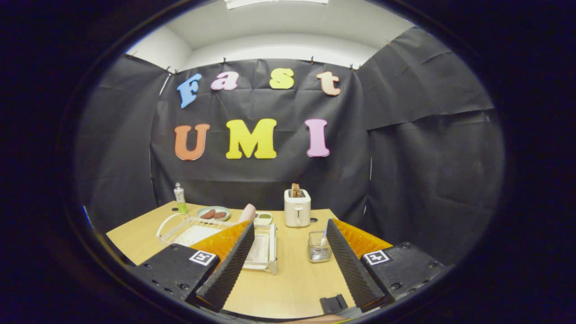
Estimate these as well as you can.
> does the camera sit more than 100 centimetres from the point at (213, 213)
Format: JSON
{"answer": false}
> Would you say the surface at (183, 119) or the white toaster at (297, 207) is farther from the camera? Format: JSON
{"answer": "surface at (183, 119)"}
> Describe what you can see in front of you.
A light wooden table stands in front of black curtains, with several kitchen items and other objects spread over it. Large, colourful letters hang on the curtain behind. My two gripper fingers, dark with orange parts, reach in from the lower left and lower right.
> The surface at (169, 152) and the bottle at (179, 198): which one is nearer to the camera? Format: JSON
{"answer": "bottle at (179, 198)"}
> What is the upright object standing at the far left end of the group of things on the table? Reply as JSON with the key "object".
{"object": "bottle"}
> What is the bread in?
The bread is in the slots of the white toaster.
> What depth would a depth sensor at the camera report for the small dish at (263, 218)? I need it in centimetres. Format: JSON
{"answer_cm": 71.9}
